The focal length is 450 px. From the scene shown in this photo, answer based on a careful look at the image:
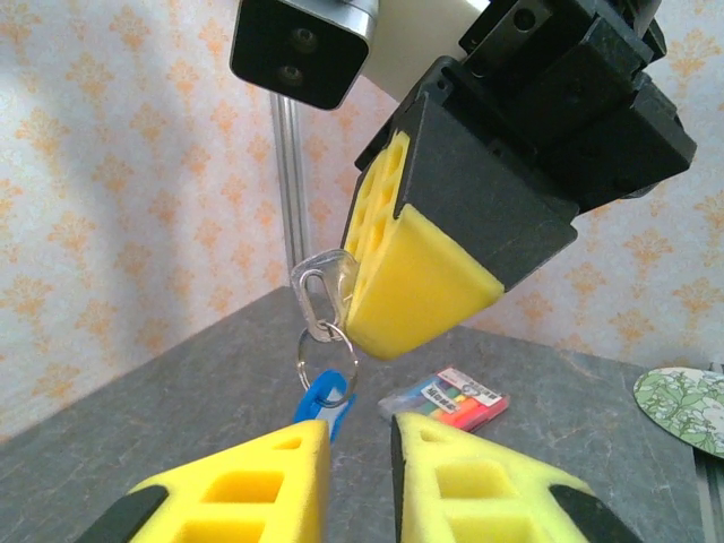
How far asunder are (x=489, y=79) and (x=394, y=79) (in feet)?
0.15

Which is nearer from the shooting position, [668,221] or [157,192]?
[668,221]

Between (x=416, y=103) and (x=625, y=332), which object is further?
(x=625, y=332)

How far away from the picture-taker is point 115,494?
446mm

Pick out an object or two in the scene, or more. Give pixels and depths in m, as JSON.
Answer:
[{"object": "key", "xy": [320, 289], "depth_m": 0.122}]

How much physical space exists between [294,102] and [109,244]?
0.43 m

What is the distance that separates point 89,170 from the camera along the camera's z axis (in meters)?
0.58

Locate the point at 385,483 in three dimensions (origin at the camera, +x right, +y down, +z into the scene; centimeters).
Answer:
(2.9, 21.6, 45.3)

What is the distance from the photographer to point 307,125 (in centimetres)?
85.0

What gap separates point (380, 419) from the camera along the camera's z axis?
546 millimetres

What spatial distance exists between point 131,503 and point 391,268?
0.237 feet

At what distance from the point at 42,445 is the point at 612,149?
0.65 metres

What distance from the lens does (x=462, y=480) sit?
0.07m

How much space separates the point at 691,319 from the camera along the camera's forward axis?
62.3cm

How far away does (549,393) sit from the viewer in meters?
0.58

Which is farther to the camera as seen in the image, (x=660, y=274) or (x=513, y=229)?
(x=660, y=274)

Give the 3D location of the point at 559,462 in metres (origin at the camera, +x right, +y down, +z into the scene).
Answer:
(0.216, 0.202, 0.470)

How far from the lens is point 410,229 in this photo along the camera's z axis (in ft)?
0.35
